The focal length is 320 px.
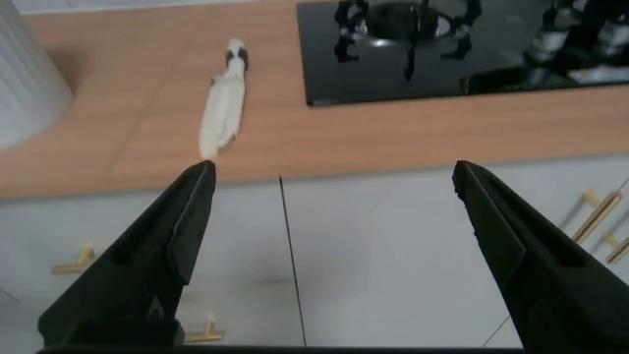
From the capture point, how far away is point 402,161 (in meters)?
0.318

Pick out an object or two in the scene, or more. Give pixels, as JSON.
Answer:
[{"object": "knife", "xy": [224, 103]}, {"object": "hob", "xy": [472, 59]}]

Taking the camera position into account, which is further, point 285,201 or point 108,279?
point 285,201

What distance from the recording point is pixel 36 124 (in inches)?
14.01

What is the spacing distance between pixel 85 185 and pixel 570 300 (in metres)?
0.375

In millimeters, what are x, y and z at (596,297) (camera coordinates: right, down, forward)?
(61, 27, 69)

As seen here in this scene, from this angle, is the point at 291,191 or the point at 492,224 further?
the point at 291,191

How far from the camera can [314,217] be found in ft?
1.282

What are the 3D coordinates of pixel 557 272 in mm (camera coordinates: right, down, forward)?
(58, 23, 76)

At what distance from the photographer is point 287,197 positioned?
1.168ft

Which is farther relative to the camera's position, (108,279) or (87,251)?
(87,251)

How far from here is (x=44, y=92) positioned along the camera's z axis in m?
0.354

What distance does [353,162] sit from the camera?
318 mm

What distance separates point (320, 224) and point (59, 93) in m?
0.345

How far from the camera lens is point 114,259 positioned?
0.079 meters

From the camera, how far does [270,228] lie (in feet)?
1.320

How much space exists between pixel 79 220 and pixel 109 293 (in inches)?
14.19

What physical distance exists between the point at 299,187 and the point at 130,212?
0.190 meters
